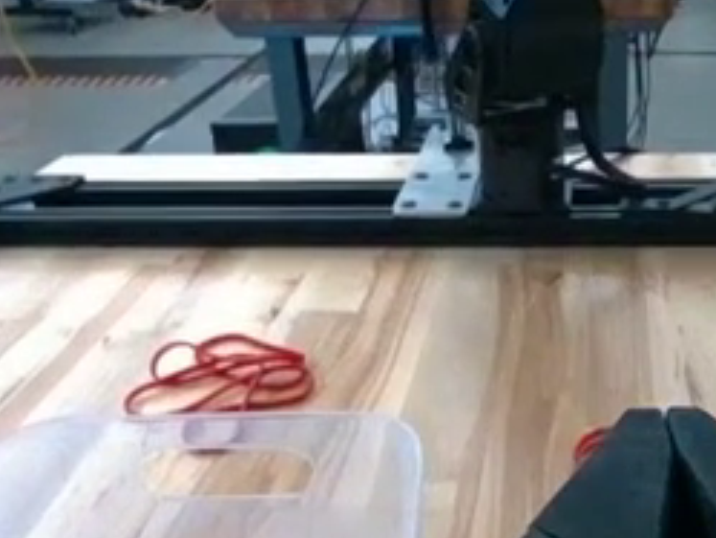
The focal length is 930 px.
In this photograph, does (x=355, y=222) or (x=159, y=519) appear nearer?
(x=159, y=519)

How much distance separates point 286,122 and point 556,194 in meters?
1.19

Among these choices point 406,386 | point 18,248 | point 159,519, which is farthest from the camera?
point 18,248

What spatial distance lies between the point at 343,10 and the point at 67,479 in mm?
1298

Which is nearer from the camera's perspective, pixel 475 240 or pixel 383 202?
pixel 475 240

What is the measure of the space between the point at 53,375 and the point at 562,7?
338 mm

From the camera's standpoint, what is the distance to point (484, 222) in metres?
0.61

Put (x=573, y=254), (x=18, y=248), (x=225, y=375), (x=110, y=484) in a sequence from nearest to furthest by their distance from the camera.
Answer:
1. (x=110, y=484)
2. (x=225, y=375)
3. (x=573, y=254)
4. (x=18, y=248)

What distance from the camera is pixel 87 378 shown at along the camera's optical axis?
1.705 feet

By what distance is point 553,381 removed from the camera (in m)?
0.46

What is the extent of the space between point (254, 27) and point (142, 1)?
4.24 m

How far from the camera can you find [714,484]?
0.254ft

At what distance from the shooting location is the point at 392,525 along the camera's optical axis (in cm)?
37.9

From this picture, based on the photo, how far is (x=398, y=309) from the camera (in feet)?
1.79

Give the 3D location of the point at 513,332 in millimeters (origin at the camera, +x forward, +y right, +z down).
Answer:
(507, 85, 35)

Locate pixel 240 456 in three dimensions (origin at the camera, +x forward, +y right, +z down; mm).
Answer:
(436, -50, 83)

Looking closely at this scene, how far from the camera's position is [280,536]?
1.256ft

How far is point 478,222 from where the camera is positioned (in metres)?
0.61

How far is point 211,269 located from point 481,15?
232mm

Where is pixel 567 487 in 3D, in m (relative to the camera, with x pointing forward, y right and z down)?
(0.080, 0.018, 0.019)

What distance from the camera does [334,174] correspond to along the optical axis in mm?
736

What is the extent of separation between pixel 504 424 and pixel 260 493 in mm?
111

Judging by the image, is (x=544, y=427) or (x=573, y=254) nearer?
(x=544, y=427)
